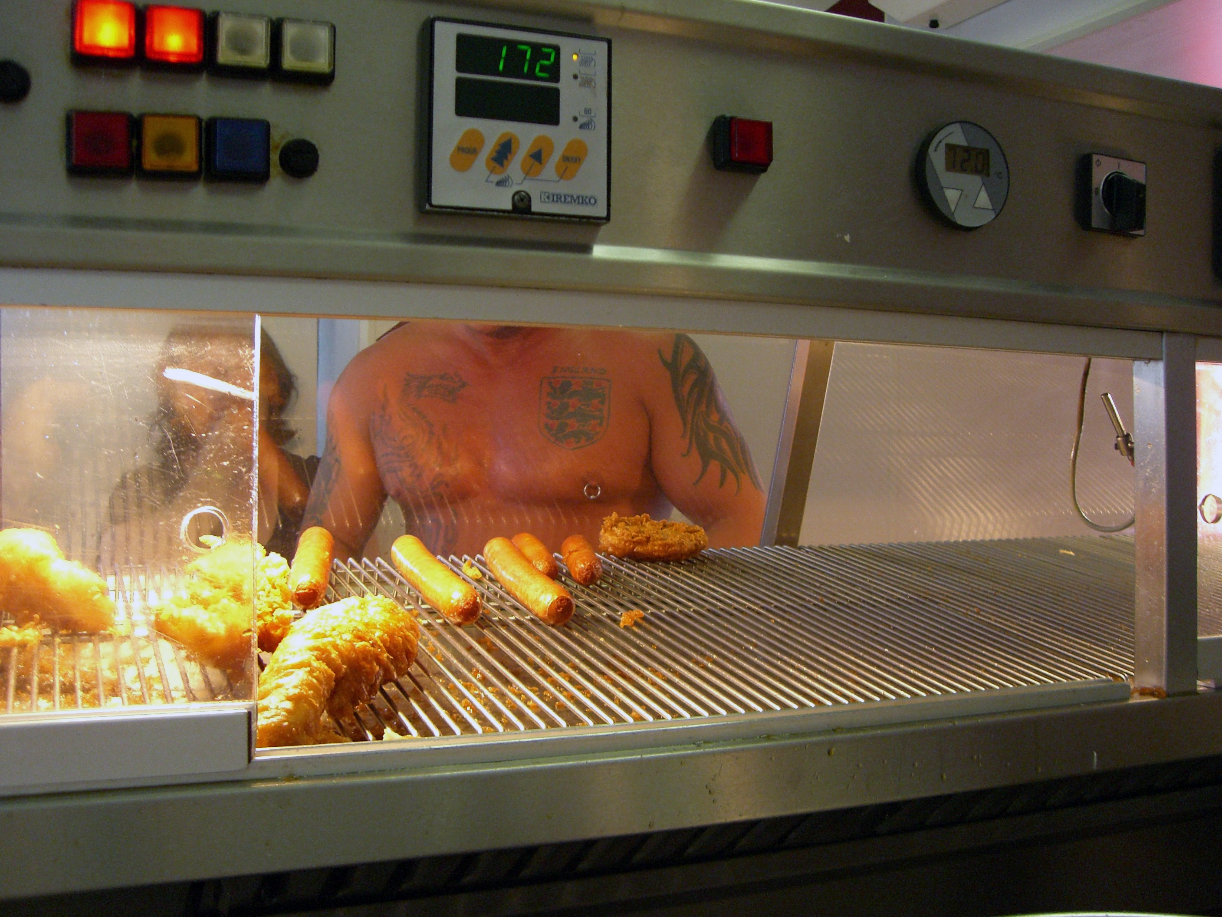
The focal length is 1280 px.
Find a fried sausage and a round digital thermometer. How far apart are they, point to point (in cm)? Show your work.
Fried sausage: pixel (435, 581), depth: about 111.4 cm
Round digital thermometer: pixel (963, 174), depth: about 88.7 cm
Gap across the image: about 50.1 cm
Depth gap = 111.4 - 88.7 = 22.7 cm
Straight-line distance = sqrt(gap across the image^2 + depth gap^2) = sqrt(50.1^2 + 22.7^2) = 55.0 cm
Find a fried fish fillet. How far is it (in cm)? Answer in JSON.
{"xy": [333, 667], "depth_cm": 87.0}
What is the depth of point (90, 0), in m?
0.710
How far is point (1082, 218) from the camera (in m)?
0.925
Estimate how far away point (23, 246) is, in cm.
71.7
